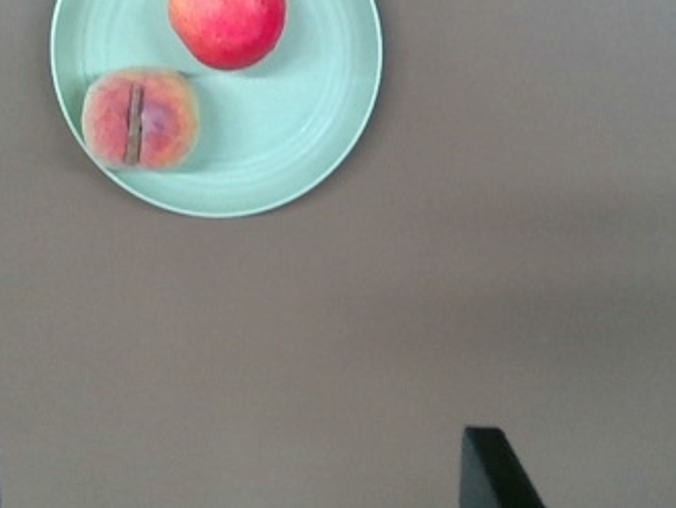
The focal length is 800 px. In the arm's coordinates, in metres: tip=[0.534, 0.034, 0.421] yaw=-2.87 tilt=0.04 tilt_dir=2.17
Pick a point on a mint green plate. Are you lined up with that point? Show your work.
Mint green plate: pixel (286, 120)
Where the gripper would land: (259, 149)
Gap right in the image ≈ 0.019 m
Gap up in the image ≈ 0.021 m
Image right, in the arm's axes = (cos(yaw), sin(yaw)) = (cos(-2.87), sin(-2.87)) = (-0.963, -0.268)
Image up, in the arm's axes = (-sin(yaw), cos(yaw)) = (0.268, -0.963)
Move = gap right * image right + gap up * image up = 0.019 * (-0.963, -0.268) + 0.021 * (0.268, -0.963) = (-0.013, -0.025) m
New position = tip + move = (0.534, 0.034) + (-0.013, -0.025) = (0.521, 0.009) m
Distance to move = sqrt((-0.013)^2 + (-0.025)^2) = 0.028 m
Lined up (within 0.02 m)? 0.028 >= 0.02, so no
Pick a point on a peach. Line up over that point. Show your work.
Peach: pixel (140, 112)
Where the gripper would land: (259, 149)
Gap right in the image ≈ -0.075 m
Gap up in the image ≈ 0.034 m
Image right, in the arm's axes = (cos(yaw), sin(yaw)) = (cos(-2.87), sin(-2.87)) = (-0.963, -0.268)
Image up, in the arm's axes = (-sin(yaw), cos(yaw)) = (0.268, -0.963)
Move = gap right * image right + gap up * image up = -0.075 * (-0.963, -0.268) + 0.034 * (0.268, -0.963) = (0.081, -0.013) m
New position = tip + move = (0.534, 0.034) + (0.081, -0.013) = (0.615, 0.021) m
Distance to move = sqrt(0.081^2 + (-0.013)^2) = 0.082 m
Lined up to begin with (within 0.02 m)? 0.082 >= 0.02, so no
